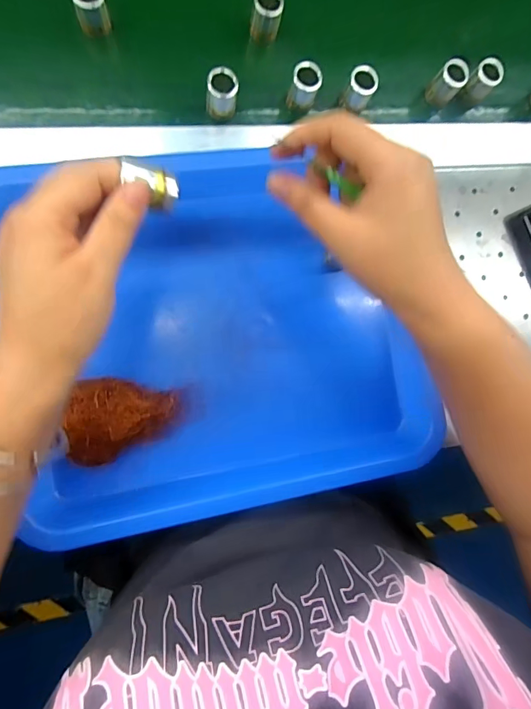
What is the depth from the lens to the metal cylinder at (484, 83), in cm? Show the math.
Opposite edges: (498, 58), (470, 103)
Actual size across the view ≈ 4.8 cm
Size in the image = √((498 - 470)² + (103 - 58)²) = 53 px
Focal length ≈ 410 px
Depth = focal length · actual size / size in the image = 410 · 4.8 / 53 = 37.1 cm
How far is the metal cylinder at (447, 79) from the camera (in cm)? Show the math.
Opposite edges: (466, 61), (431, 105)
Actual size across the view ≈ 4.9 cm
Size in the image = √((466 - 431)² + (105 - 61)²) = 56 px
Depth = focal length · actual size / size in the image = 410 · 4.9 / 56 = 35.9 cm
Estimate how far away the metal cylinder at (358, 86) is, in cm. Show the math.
Opposite edges: (370, 65), (353, 112)
Actual size across the view ≈ 4.1 cm
Size in the image = √((370 - 353)² + (112 - 65)²) = 50 px
Depth = focal length · actual size / size in the image = 410 · 4.1 / 50 = 33.6 cm
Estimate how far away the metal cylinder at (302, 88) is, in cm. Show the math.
Opposite edges: (311, 61), (299, 110)
Actual size across the view ≈ 4.0 cm
Size in the image = √((311 - 299)² + (110 - 61)²) = 50 px
Depth = focal length · actual size / size in the image = 410 · 4.0 / 50 = 32.8 cm
